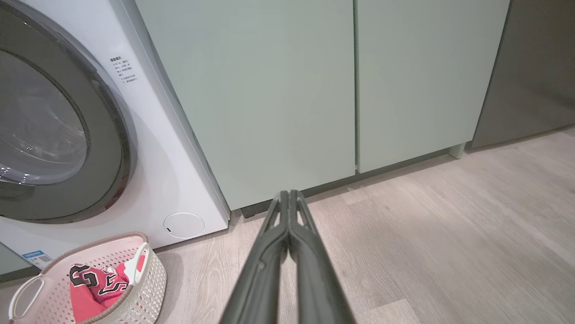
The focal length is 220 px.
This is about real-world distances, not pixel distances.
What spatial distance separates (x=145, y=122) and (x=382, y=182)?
74.6 centimetres

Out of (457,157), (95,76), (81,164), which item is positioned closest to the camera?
(95,76)

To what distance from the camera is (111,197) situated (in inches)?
20.14

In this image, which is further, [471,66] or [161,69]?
[471,66]

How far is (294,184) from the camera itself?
68.8cm

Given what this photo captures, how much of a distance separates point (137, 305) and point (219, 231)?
31.7cm

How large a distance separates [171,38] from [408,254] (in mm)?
723

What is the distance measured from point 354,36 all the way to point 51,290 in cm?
98.5

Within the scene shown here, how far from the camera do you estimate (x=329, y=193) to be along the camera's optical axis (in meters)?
0.807

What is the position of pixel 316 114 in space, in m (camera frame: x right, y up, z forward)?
(0.072, 0.172, 0.576)

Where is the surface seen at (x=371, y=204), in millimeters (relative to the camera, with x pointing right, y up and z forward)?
(275, -79, 727)

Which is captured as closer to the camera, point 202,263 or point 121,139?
point 121,139

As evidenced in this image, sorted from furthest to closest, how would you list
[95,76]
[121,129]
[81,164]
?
[81,164] → [121,129] → [95,76]

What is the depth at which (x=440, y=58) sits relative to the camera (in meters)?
0.566

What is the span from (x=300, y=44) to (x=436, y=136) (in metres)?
0.535

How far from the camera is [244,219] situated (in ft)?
2.567

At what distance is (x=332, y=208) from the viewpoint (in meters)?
0.748

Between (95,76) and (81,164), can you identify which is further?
(81,164)

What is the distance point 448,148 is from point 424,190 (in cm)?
25.1

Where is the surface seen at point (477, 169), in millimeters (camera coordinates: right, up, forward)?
(664, 38, 758)

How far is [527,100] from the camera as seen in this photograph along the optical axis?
71.2 cm

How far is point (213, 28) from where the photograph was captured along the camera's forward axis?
0.425 meters

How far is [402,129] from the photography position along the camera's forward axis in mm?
665
